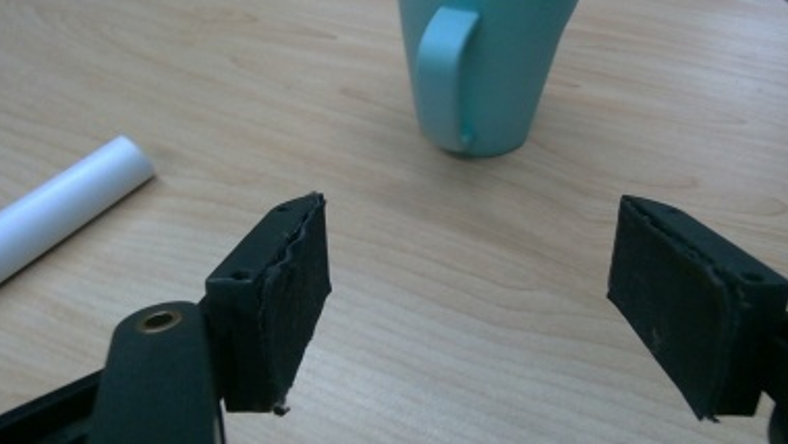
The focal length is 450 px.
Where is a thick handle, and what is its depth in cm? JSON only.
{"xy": [448, 32], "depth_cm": 16.9}
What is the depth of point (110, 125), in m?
0.275
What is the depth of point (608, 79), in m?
0.294
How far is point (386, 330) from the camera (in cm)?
18.8
